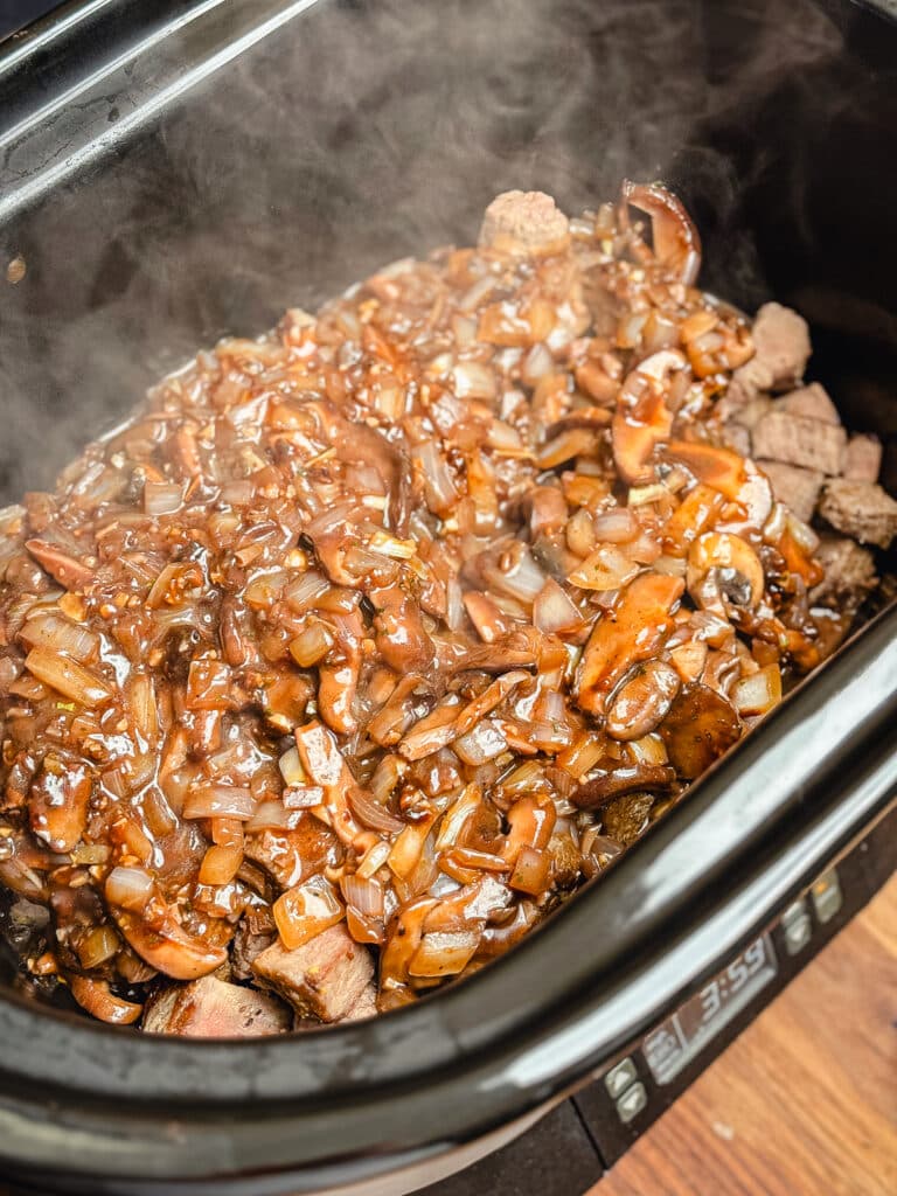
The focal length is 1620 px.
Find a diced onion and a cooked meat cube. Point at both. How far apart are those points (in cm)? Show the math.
Diced onion: pixel (67, 678), depth: about 39.2 cm
Cooked meat cube: pixel (215, 1012), depth: about 37.9 cm
Gap across the image: about 8.7 cm
Depth gap = 39.2 - 37.9 = 1.3 cm
Total distance = sqrt(gap across the image^2 + depth gap^2) = sqrt(8.7^2 + 1.3^2) = 8.8 cm
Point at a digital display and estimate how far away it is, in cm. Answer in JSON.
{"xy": [708, 1010], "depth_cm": 40.9}
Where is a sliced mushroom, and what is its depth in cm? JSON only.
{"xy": [626, 637], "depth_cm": 41.2}
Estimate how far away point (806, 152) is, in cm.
45.2
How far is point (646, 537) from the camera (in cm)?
43.2
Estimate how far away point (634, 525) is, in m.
0.43
